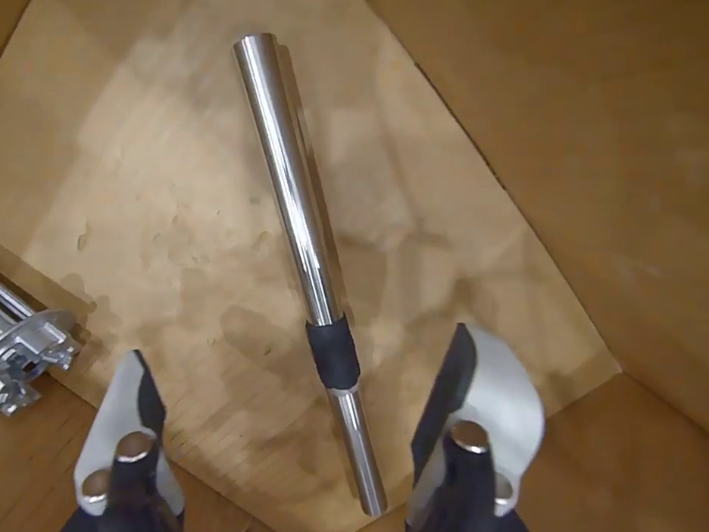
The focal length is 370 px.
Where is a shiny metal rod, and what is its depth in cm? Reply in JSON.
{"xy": [291, 189], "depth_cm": 15.2}
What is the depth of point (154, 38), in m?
0.139
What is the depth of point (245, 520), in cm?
23.0
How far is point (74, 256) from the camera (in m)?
0.173
